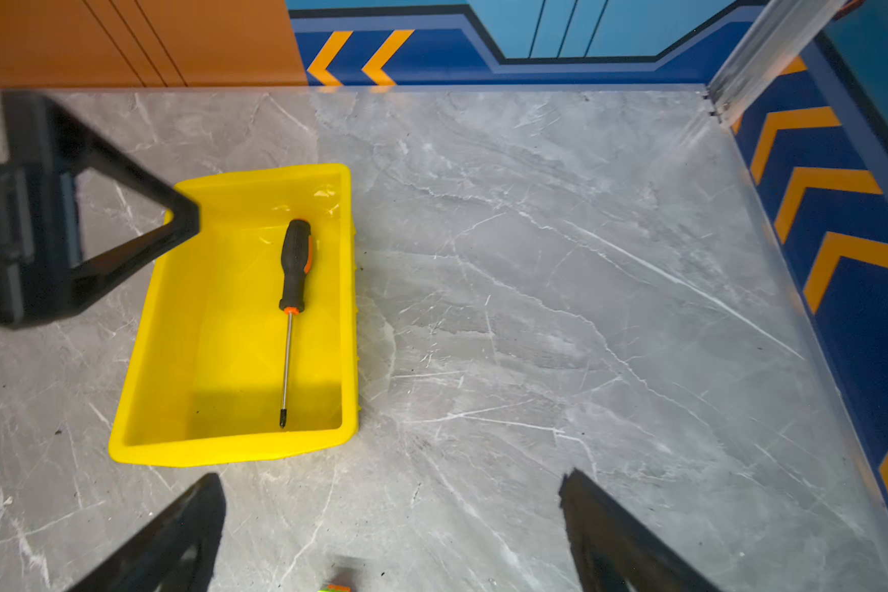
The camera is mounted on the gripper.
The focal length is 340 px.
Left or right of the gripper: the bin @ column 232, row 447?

left

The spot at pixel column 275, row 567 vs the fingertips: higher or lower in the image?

Lower

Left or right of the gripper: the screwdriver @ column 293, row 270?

left

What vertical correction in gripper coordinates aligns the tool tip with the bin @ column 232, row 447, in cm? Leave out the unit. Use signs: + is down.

10.5

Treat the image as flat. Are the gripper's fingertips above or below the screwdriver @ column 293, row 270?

Below

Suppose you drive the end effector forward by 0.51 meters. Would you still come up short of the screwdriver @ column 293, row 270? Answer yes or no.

No

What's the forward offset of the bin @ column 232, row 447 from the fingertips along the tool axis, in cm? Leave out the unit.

10.7

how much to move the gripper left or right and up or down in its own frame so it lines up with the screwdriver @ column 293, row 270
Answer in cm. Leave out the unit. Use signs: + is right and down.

[-10.5, 4.1]

